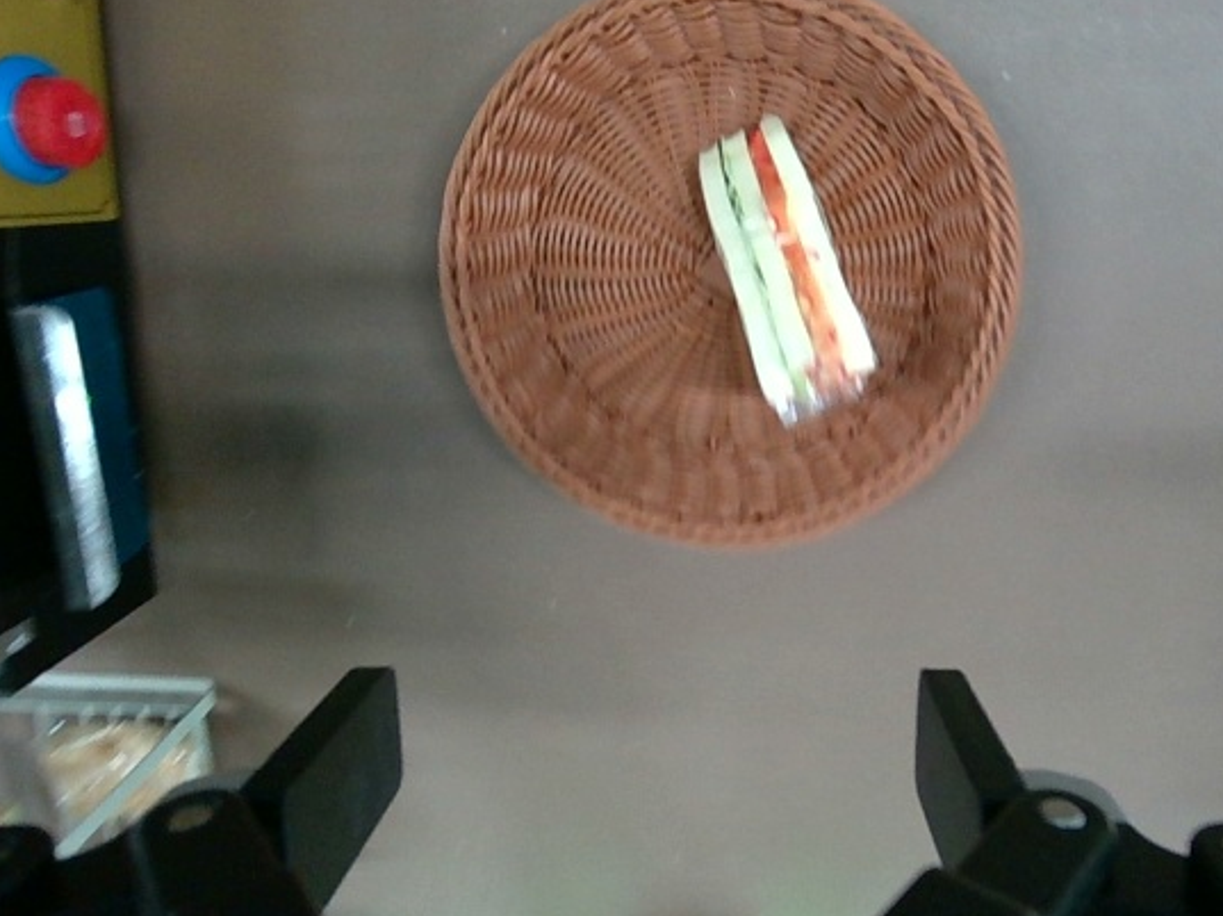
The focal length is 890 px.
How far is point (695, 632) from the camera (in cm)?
57.0
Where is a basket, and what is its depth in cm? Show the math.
Location: (584, 290)
Edges: (442, 221), (1016, 289)
Size in the image = sqrt((1016 - 442)^2 + (289 - 221)^2) = 578 px
Physical size ≈ 29.3 cm
Depth = focal length * physical size / size in the image = 890 * 29.3 / 578 = 45.1 cm
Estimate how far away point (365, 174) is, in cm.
49.4
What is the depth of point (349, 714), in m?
0.13
